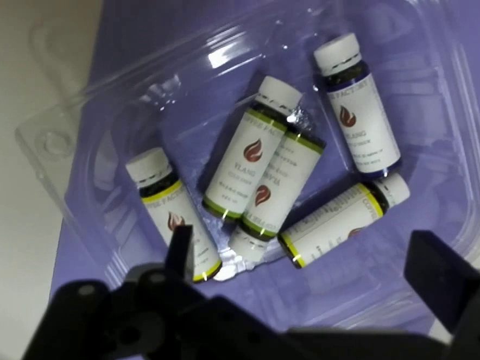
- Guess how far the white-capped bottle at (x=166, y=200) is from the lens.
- Estimated at 21.1cm.
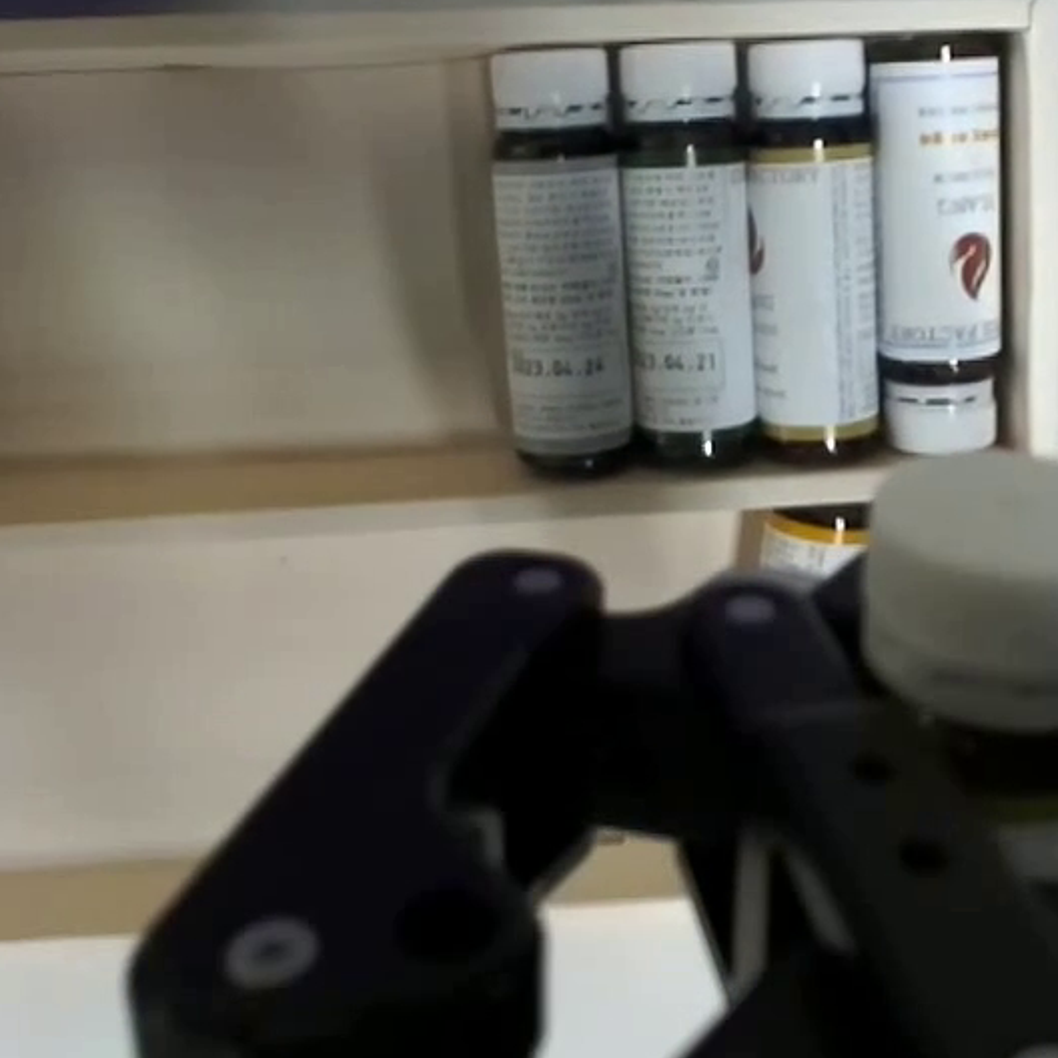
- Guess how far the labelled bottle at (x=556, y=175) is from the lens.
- Estimated at 27.2cm.
